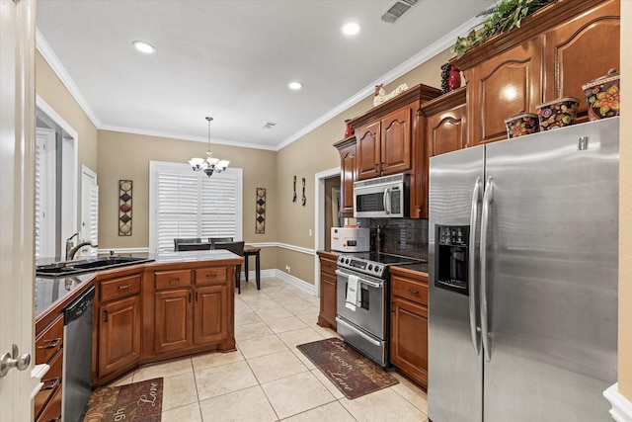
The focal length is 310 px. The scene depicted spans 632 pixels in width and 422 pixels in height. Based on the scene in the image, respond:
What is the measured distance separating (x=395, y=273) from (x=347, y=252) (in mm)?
1075

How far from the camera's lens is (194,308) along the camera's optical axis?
9.47ft

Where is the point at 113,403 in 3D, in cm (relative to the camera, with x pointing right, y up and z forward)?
(-146, -138, 220)

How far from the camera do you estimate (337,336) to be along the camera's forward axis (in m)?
3.46

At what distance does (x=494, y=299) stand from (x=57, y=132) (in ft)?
15.7

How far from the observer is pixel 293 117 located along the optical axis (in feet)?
16.4

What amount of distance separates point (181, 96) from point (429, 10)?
321cm

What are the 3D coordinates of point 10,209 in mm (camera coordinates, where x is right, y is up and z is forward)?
(-784, 5, 786)

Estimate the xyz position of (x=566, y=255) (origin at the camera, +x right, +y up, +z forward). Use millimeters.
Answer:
(1079, -191, 1321)

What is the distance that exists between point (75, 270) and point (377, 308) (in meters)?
2.48

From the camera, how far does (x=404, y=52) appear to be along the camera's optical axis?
10.1 feet

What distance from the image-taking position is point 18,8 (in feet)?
2.70

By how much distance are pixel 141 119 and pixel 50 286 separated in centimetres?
396

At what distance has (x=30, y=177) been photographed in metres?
0.91

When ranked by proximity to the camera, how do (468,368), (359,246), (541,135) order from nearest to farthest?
(541,135) < (468,368) < (359,246)

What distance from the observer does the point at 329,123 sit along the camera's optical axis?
16.1 feet

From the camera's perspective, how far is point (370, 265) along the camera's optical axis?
2838 mm

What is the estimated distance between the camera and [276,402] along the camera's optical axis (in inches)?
88.6

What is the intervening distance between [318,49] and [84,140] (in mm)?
3722

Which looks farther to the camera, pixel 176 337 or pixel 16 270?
pixel 176 337

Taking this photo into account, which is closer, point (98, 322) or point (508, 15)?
point (508, 15)

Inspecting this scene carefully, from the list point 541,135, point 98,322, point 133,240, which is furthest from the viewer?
point 133,240

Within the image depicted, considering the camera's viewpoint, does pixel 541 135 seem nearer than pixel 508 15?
Yes
